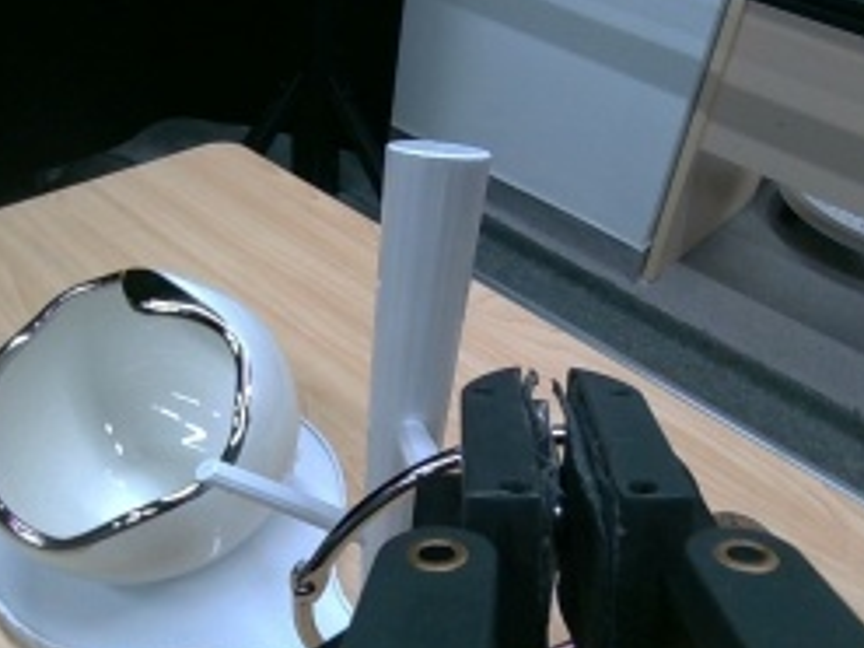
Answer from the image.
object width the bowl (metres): 0.126
